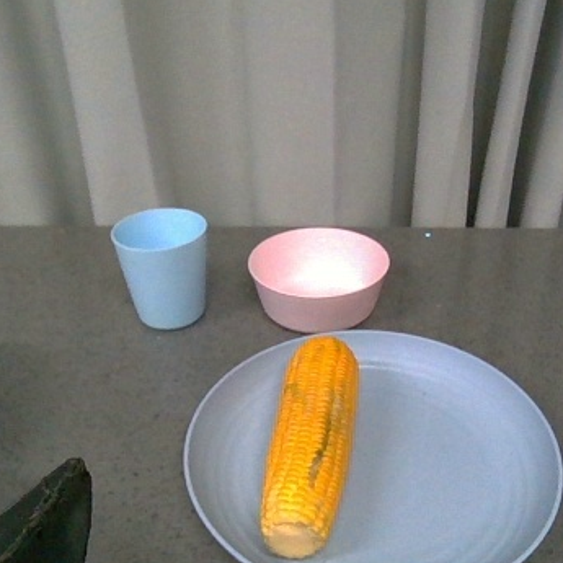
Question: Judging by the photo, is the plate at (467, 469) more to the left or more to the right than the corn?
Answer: right

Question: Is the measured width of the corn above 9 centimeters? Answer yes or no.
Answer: no

